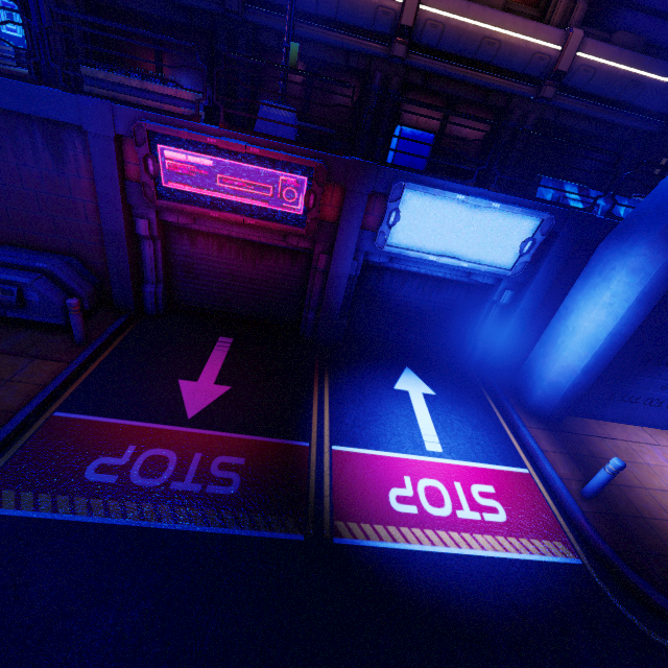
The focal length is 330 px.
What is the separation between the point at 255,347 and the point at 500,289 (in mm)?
6845

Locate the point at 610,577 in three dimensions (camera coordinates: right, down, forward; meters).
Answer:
(4.63, 4.08, 5.60)

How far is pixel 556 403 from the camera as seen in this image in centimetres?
822

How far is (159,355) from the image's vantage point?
7914 millimetres

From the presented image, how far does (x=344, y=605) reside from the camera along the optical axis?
4.51 m

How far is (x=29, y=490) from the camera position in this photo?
4910mm

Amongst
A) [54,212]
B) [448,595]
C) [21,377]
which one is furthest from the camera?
[54,212]

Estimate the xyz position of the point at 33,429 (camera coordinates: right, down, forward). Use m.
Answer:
(-5.13, 1.63, 5.71)

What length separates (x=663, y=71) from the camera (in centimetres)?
1054

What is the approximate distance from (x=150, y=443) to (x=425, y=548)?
5.00 metres

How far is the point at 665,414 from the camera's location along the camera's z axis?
898 centimetres

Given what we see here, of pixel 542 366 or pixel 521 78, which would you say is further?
pixel 521 78

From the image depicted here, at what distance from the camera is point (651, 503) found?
6.91 metres

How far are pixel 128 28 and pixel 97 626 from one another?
916cm

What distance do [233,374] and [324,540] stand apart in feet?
13.7

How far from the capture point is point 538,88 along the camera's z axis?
10969 millimetres

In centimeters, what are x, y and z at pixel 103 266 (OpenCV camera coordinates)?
(-581, -170, 844)

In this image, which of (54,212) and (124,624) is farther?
(54,212)

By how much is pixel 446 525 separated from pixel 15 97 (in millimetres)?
11192

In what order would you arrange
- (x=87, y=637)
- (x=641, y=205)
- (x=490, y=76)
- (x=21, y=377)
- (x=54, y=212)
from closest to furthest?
(x=87, y=637) < (x=21, y=377) < (x=641, y=205) < (x=54, y=212) < (x=490, y=76)

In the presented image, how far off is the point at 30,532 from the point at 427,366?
29.1ft

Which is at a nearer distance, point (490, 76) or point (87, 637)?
point (87, 637)

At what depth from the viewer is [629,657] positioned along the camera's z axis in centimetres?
469
